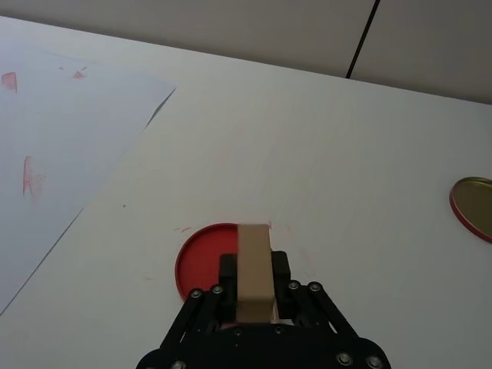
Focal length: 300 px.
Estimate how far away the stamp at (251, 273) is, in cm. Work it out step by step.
Real size: about 1.8 cm
Endpoints: (237, 273), (272, 273)
Size in pixels = 272 - 237 = 35 px
Distance from the camera = focal length * real size / size in pixels = 300 * 1.8 / 35 = 15.4 cm
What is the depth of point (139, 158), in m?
0.252
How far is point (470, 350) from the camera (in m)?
0.180
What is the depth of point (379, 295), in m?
0.197
